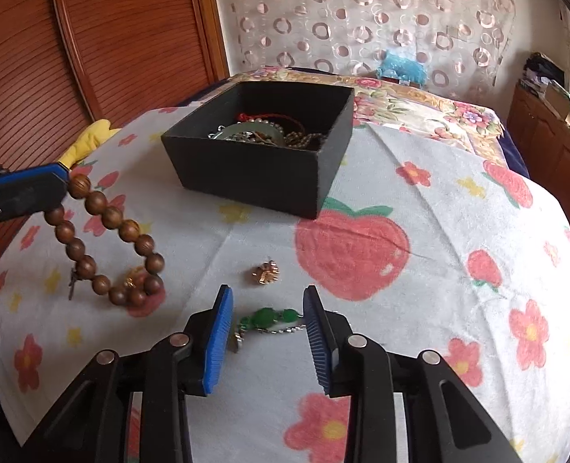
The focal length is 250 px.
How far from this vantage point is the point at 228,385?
11.1cm

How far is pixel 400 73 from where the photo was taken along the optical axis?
1.439m

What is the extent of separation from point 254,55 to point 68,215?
219.5 cm

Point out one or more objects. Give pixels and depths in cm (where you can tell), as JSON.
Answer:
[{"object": "strawberry cloth", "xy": [431, 209], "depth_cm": 17.7}, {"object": "wooden bead bracelet", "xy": [106, 242]}]

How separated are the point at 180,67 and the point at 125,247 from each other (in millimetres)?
1138

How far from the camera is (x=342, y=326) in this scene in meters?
0.090

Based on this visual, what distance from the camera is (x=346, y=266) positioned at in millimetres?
153

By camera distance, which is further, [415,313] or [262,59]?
[262,59]

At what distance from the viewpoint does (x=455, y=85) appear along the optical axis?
4.340 ft

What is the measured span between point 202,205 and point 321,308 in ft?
0.455

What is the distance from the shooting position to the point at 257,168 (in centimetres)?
15.9

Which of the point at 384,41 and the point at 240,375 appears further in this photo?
the point at 384,41

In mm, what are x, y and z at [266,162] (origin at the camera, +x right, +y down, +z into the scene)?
(-11, -43, 152)

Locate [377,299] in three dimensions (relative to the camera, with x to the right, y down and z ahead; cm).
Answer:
(5.5, 4.0, 13.7)

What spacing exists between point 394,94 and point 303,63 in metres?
1.102

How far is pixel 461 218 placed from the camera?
17.0 centimetres

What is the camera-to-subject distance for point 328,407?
10.1 cm
